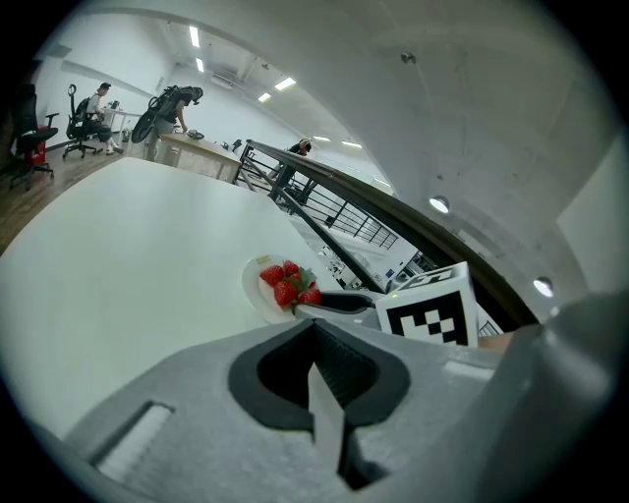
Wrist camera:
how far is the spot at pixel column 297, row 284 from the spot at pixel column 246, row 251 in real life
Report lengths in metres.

The estimated distance from the spot at pixel column 297, row 284 to the spot at pixel column 246, row 251 is 0.128 m.

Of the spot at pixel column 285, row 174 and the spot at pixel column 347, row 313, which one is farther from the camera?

Between the spot at pixel column 347, row 313 and the spot at pixel column 285, row 174, the more distant from the lens is the spot at pixel column 285, row 174.

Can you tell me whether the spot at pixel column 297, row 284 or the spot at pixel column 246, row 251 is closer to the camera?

Of the spot at pixel column 297, row 284 and the spot at pixel column 246, row 251, nearest the camera position is the spot at pixel column 297, row 284.

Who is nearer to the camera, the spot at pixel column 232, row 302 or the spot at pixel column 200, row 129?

In the depth comparison of the spot at pixel column 232, row 302 and the spot at pixel column 200, row 129, the closer one is the spot at pixel column 232, row 302.

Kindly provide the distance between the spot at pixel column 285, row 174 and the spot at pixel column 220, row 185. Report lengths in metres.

As the crow flies, the spot at pixel column 285, row 174 to the spot at pixel column 220, row 185 is 0.471 m.

